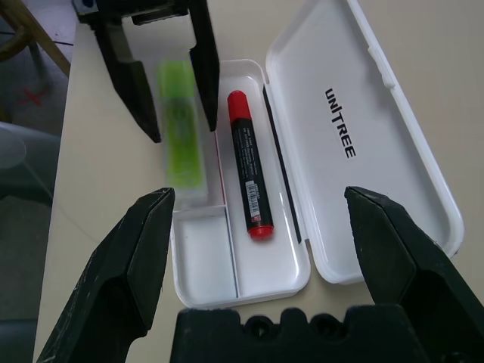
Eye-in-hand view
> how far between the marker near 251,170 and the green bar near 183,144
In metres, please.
Best guess: 0.051 metres.
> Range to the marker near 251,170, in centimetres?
21.3 centimetres.
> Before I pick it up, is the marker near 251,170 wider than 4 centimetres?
no
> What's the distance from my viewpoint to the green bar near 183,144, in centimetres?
Roughly 20.0 centimetres.
